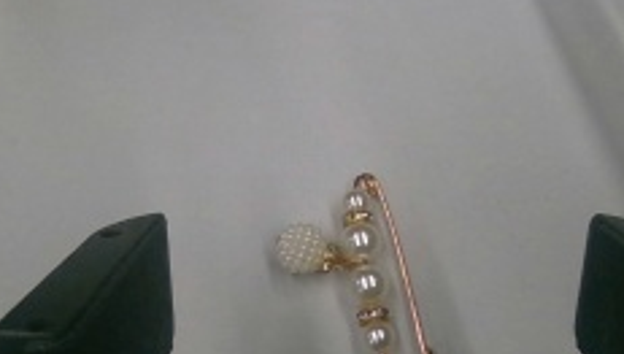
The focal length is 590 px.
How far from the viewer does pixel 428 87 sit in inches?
6.43

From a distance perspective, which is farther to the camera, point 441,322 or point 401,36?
point 401,36

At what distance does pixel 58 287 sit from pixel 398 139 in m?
0.104

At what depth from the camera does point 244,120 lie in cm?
16.2

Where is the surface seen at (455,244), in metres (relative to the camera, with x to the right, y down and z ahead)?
(0.035, 0.017, 0.144)

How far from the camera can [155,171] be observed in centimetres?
15.7

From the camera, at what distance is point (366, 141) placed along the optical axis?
158 millimetres

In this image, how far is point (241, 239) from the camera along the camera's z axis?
0.148 metres

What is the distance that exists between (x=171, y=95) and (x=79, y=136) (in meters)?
0.028

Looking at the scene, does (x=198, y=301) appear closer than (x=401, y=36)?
Yes

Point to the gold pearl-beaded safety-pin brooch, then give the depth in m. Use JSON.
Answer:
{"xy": [376, 290], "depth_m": 0.137}

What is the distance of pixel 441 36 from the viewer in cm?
17.0

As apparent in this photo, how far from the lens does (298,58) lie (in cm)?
17.0

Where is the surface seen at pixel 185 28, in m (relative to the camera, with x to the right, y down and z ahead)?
(-0.038, -0.044, 0.176)

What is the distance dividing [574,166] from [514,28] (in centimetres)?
4.5

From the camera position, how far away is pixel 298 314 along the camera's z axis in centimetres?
13.9

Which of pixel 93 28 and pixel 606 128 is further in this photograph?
pixel 93 28
